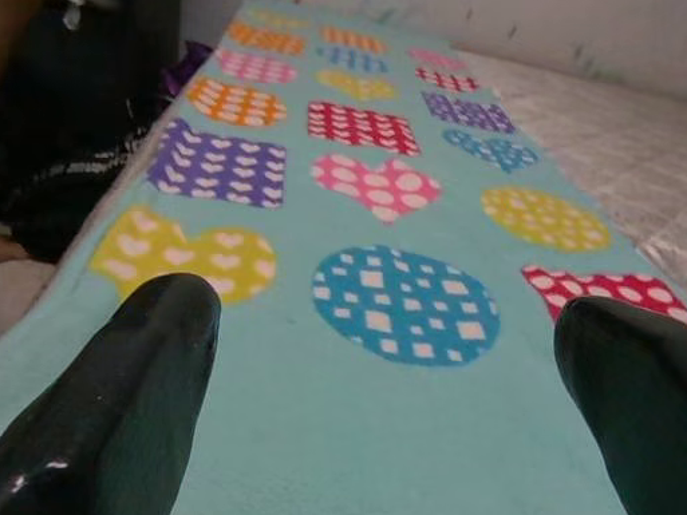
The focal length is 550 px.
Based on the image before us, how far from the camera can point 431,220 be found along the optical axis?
0.495 m

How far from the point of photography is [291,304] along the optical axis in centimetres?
35.0

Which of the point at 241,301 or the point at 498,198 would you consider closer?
the point at 241,301

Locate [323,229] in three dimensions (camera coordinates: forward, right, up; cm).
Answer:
(44.1, -1.6, 2.2)

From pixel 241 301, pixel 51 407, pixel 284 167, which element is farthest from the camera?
pixel 284 167

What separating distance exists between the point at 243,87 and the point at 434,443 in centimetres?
56.1

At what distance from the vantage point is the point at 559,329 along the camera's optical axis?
0.334ft

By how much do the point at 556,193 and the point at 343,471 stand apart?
0.480m

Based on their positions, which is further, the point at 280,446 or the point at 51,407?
the point at 280,446

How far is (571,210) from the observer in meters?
0.583

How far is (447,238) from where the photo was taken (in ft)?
1.546

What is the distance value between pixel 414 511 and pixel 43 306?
0.222 m

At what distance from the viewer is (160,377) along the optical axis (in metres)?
0.072

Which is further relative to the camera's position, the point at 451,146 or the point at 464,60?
the point at 464,60

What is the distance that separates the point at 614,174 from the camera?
2.430ft

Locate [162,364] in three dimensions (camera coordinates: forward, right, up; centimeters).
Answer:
(7.2, -2.4, -1.4)

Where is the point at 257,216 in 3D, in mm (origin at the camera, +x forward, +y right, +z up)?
(436, -68, 33)

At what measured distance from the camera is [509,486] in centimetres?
25.8

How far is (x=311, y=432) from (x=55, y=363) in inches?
5.14

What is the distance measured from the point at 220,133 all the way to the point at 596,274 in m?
0.388

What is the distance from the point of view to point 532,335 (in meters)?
0.372

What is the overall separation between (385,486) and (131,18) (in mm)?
960

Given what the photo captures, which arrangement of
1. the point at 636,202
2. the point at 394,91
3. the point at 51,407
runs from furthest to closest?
the point at 394,91, the point at 636,202, the point at 51,407
